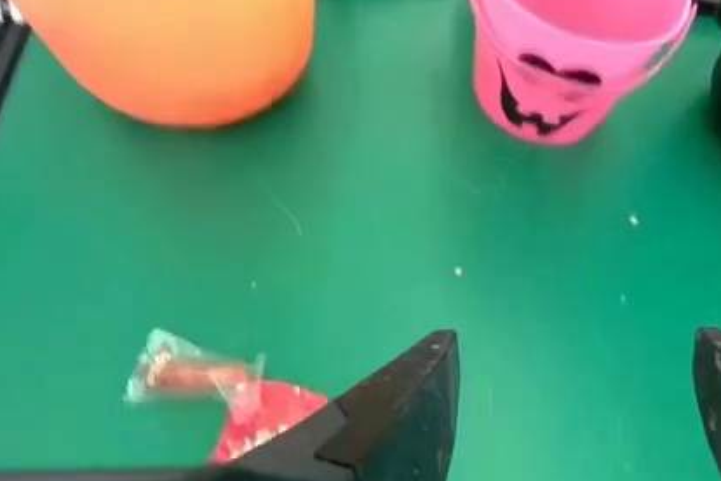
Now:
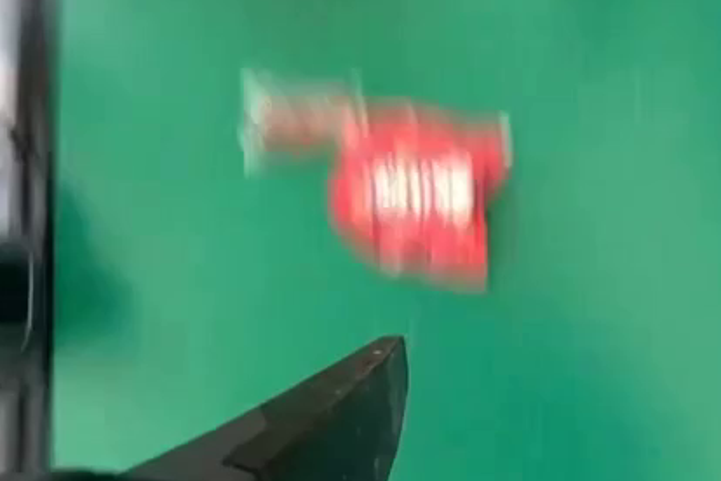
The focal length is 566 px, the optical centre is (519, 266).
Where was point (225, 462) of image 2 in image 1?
on the gripper
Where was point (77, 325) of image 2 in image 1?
out of view
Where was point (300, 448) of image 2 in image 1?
on the gripper
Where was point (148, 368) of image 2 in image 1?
out of view
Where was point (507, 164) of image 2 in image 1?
hidden
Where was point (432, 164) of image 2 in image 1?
hidden
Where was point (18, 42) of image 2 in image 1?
out of view
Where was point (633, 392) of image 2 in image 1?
out of view
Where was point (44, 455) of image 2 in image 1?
out of view
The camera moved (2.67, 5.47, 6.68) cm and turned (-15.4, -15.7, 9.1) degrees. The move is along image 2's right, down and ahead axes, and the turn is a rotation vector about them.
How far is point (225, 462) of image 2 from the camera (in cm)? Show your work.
Same point in image 1: it moves with the camera, so can't triangulate
Depth by eye: about 5.9 cm
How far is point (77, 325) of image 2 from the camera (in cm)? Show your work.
Same point in image 1: out of view, so can't triangulate
Depth by eye: about 27.2 cm
